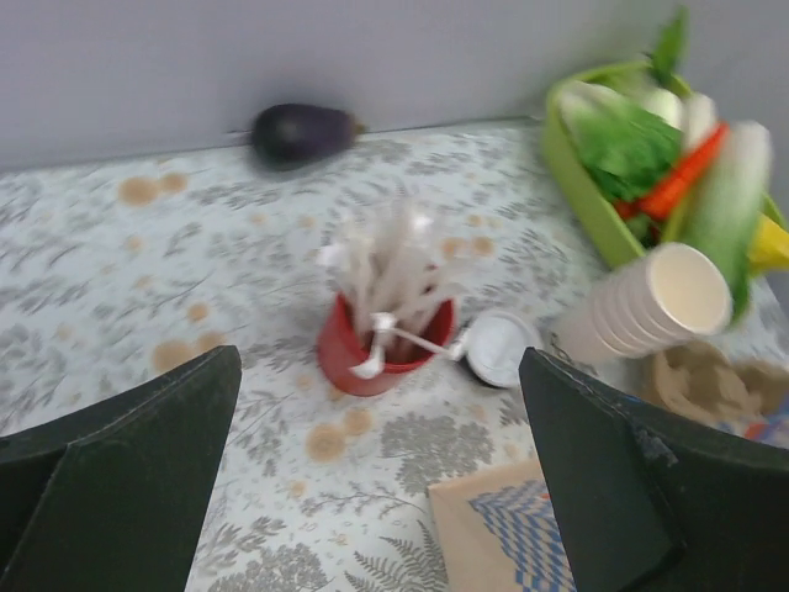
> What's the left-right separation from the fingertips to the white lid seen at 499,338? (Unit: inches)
5.3 in right
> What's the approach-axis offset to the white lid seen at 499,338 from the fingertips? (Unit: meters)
roughly 0.247 m
